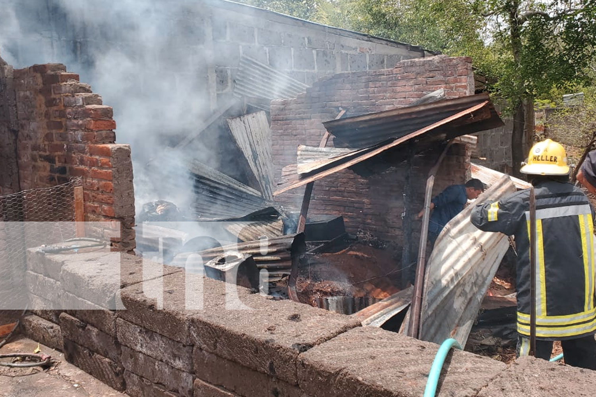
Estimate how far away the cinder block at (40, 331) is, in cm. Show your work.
Opposite edges: (21, 322), (63, 340)
Physical size ≈ 36.2 cm
Size in pixels = √((63 - 21)² + (340 - 322)²) = 46 px
Focal length ≈ 490 px
Depth = focal length · physical size / size in pixels = 490 · 36.2 / 46 = 385.6 cm
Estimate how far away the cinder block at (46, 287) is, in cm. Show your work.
Opposite edges: (33, 271), (33, 309)
Physical size ≈ 29.5 cm
Size in pixels = 309 - 271 = 38 px
Depth = focal length · physical size / size in pixels = 490 · 29.5 / 38 = 380.4 cm
